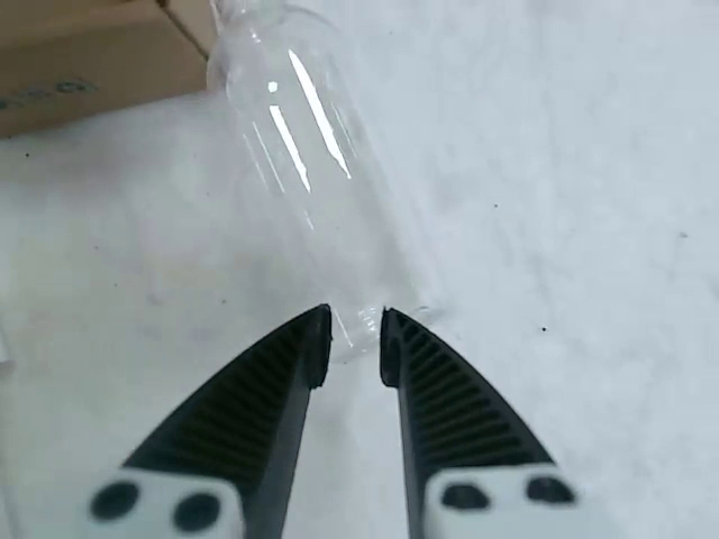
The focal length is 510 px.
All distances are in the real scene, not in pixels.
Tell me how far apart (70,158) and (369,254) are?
0.114m

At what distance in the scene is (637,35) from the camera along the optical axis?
183 millimetres

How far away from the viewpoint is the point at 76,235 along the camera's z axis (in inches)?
7.25

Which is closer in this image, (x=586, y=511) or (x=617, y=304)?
(x=586, y=511)

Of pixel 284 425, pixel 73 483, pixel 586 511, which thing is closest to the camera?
pixel 586 511

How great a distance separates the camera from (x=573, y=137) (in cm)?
18.3

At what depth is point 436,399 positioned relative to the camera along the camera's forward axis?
10.5cm

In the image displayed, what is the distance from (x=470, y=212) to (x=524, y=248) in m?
0.024

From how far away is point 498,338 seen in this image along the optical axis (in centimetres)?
18.4

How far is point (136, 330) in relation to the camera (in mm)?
183

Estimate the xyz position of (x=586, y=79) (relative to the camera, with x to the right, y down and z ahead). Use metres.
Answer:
(0.078, -0.069, 0.183)

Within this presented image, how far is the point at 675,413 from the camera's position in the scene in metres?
0.182

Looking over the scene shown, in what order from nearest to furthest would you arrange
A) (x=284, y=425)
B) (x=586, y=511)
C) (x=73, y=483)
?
(x=586, y=511) → (x=284, y=425) → (x=73, y=483)

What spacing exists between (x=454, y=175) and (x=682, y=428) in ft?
0.401

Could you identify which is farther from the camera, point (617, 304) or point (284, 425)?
point (617, 304)

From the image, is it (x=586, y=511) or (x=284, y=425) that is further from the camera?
(x=284, y=425)

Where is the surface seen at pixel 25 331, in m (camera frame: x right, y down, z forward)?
(-0.124, 0.022, 0.183)

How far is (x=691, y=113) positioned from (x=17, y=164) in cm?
24.6

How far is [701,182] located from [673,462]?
0.101m

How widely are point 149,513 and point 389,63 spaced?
0.161 m

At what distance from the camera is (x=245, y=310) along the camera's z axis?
7.21 inches

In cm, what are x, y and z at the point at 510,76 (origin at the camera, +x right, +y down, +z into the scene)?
(5.1, -7.0, 18.3)

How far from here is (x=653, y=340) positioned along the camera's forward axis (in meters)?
0.183
